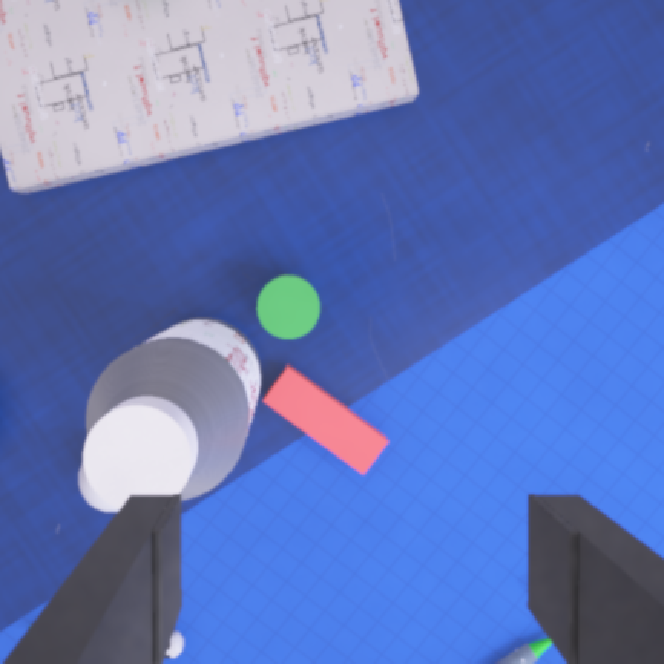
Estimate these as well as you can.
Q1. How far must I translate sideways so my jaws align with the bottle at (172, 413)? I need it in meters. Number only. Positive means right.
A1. -0.045

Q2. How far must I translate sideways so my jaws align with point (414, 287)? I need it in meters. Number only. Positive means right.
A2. 0.047

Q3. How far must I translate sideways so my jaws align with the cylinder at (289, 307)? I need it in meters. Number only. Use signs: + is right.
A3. -0.013

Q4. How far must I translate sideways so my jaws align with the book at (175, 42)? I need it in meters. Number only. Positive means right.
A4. -0.064

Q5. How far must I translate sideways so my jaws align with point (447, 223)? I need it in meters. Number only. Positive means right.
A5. 0.063

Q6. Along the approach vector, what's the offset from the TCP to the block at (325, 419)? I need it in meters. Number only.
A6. 0.202

